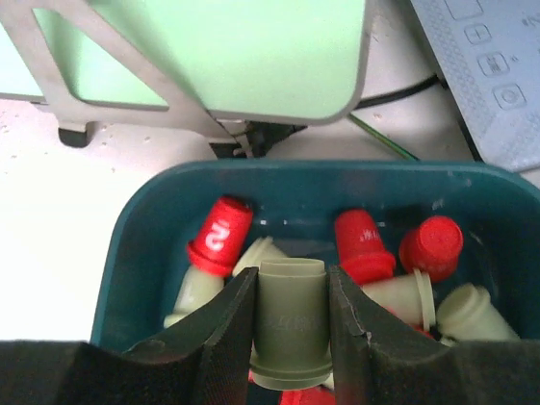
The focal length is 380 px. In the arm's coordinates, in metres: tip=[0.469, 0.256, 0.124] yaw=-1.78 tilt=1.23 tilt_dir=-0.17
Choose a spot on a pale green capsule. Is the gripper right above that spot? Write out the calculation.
Pale green capsule: pixel (291, 322)
Spot straight below the gripper: (279, 279)
Gap right in the picture ≈ 0.007 m
Gap up in the picture ≈ -0.019 m
Picture right, in the arm's axes = (cos(yaw), sin(yaw)) = (cos(-1.78), sin(-1.78)) = (-0.208, -0.978)
Picture up, in the arm's axes = (-sin(yaw), cos(yaw)) = (0.978, -0.208)
Move = gap right × picture right + gap up × picture up = 0.007 × (-0.208, -0.978) + (-0.019) × (0.978, -0.208) = (-0.020, -0.003) m
Goal = tip + move = (0.469, 0.256) + (-0.020, -0.003) = (0.449, 0.253) m
Length of the move = √((-0.020)² + (-0.003)²) = 0.02022 m
Lined up (within 0.02 m)? 0.02022 ≥ 0.02, so no
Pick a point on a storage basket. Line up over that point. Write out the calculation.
Storage basket: pixel (138, 240)
Spot straight below the gripper: (279, 279)
Gap right in the picture ≈ -0.088 m
Gap up in the picture ≈ 0.036 m
Picture right, in the arm's axes = (cos(yaw), sin(yaw)) = (cos(-1.78), sin(-1.78)) = (-0.208, -0.978)
Picture up, in the arm's axes = (-sin(yaw), cos(yaw)) = (0.978, -0.208)
Move = gap right × picture right + gap up × picture up = -0.088 × (-0.208, -0.978) + 0.036 × (0.978, -0.208) = (0.054, 0.079) m
Goal = tip + move = (0.469, 0.256) + (0.054, 0.079) = (0.523, 0.335) m
Length of the move = √(0.054² + 0.079²) = 0.096 m
Lined up to begin with (within 0.02 m)? 0.096 ≥ 0.02, so no
